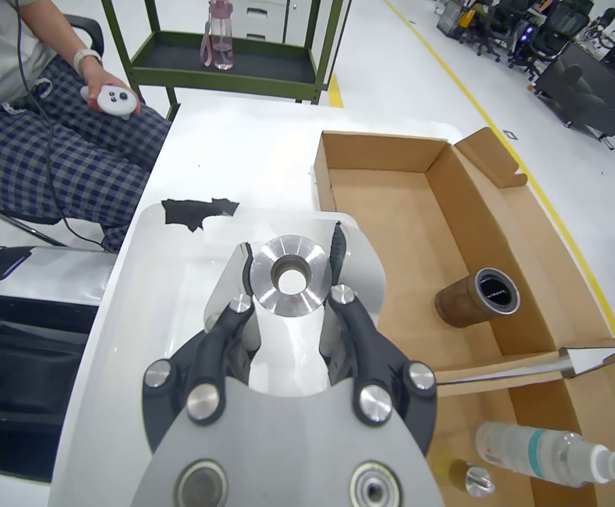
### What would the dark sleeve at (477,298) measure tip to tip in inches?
3.4 in.

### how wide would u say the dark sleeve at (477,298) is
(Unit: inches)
2.0 in.

